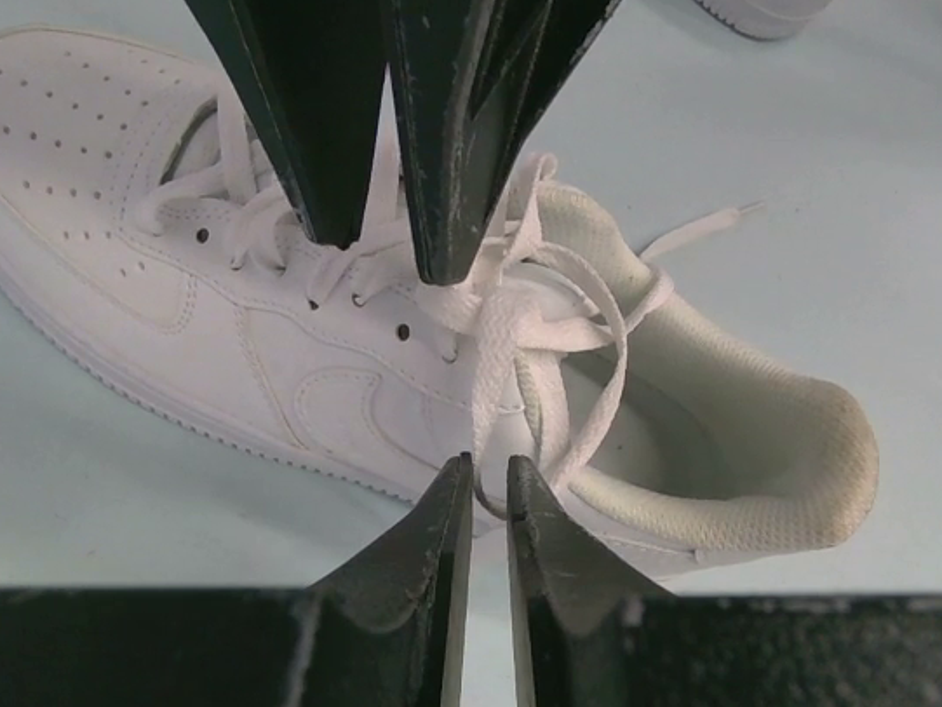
Prompt: By how much, and which way, is the shoe at <119, 199> off to the side of the gripper?
Response: 9.9 cm left

Prompt: How far does the hand have to reach forward to get level with the shoe at <119, 199>?
Response: 7.5 cm

